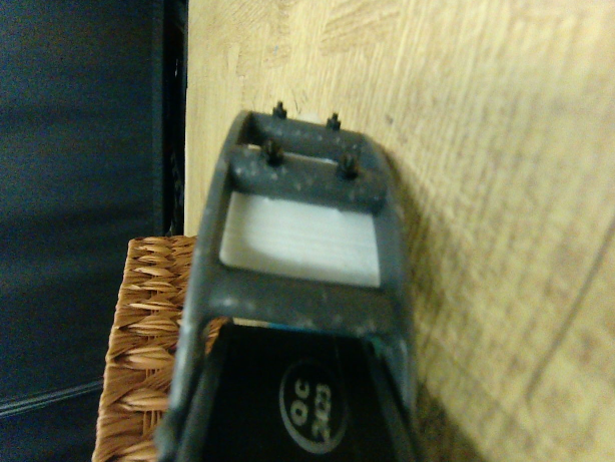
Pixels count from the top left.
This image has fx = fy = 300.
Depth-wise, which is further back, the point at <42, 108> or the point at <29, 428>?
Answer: The point at <29, 428>, I'd say.
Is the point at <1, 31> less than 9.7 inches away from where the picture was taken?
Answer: No
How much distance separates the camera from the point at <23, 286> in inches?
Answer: About 20.4 inches.
